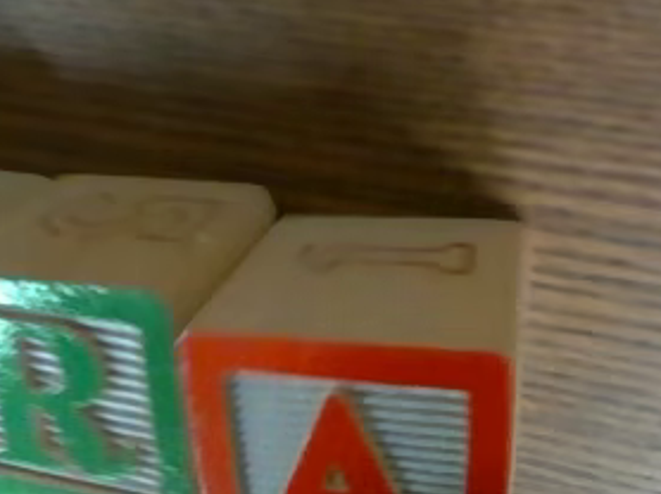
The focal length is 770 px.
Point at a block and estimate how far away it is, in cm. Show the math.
Pixel: (348, 347)
Endpoints: (191, 403), (509, 417)
Apparent span = sqrt((509 - 191)^2 + (417 - 403)^2) = 318 px
True span: about 2.9 cm
Depth = focal length * true span / apparent span = 770 * 2.9 / 318 = 7.0 cm
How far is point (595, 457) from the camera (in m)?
0.099
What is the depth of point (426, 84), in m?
0.084
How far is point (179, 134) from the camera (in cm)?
9.6
